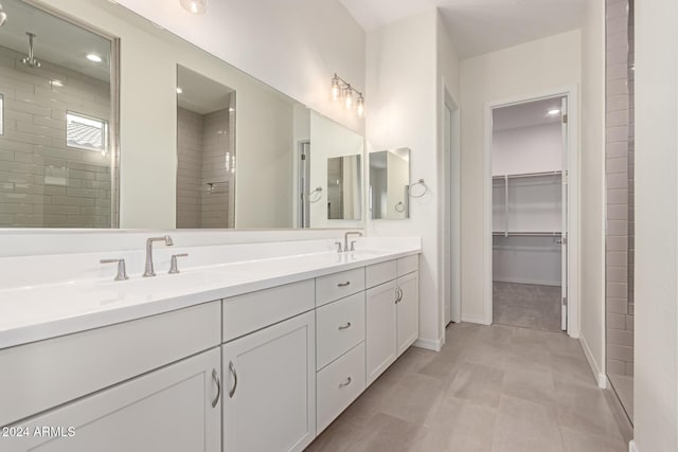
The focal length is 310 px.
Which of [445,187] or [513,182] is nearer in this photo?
[445,187]

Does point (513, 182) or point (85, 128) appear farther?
point (513, 182)

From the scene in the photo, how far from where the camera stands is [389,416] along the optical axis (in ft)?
5.53

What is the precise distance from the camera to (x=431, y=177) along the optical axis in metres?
2.62

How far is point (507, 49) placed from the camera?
3.25 metres

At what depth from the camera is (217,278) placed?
1223 mm

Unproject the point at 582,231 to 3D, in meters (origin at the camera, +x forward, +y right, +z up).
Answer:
(2.75, 2.13, -0.05)

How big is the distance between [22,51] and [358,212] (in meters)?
2.21

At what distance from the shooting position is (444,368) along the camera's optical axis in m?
2.25

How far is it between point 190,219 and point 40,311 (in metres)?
0.77

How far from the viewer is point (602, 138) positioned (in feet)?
6.47

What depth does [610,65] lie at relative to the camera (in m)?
1.92

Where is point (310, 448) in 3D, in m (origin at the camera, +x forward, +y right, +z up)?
(1.45, -0.13, -1.03)

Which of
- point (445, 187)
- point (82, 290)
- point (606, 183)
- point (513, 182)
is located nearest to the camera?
point (82, 290)

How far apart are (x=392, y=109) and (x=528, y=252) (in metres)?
4.02

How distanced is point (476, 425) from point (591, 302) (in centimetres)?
141

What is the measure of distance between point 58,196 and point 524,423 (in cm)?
230

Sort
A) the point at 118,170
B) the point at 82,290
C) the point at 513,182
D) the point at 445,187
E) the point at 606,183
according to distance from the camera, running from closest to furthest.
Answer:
the point at 82,290 < the point at 118,170 < the point at 606,183 < the point at 445,187 < the point at 513,182

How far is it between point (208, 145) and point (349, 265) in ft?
3.04

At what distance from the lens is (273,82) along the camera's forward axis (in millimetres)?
1953

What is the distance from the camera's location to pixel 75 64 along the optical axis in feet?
3.68

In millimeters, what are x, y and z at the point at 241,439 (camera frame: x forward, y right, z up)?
(1019, -318, -694)

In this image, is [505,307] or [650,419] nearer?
[650,419]
